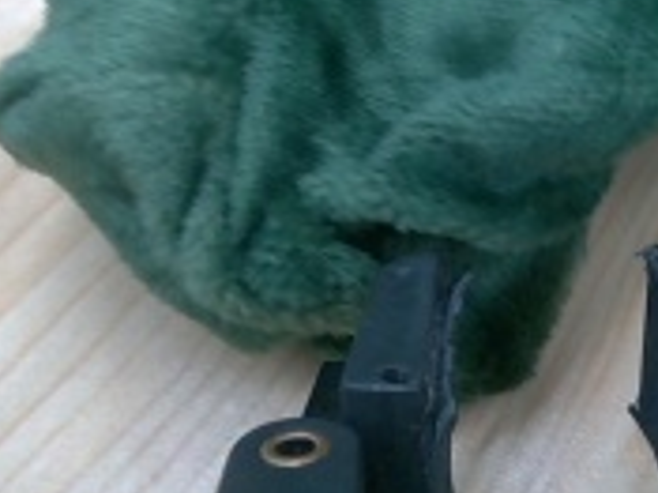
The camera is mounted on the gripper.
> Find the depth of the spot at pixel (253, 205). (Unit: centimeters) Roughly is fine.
The depth is 12 cm.
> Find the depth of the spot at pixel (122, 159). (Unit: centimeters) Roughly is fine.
The depth is 12 cm.
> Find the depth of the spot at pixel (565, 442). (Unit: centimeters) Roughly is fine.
The depth is 14 cm.
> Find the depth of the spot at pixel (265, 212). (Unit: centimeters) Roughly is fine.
The depth is 12 cm.
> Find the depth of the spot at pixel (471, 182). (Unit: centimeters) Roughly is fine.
The depth is 11 cm.
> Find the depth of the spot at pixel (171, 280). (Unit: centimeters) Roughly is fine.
The depth is 13 cm.
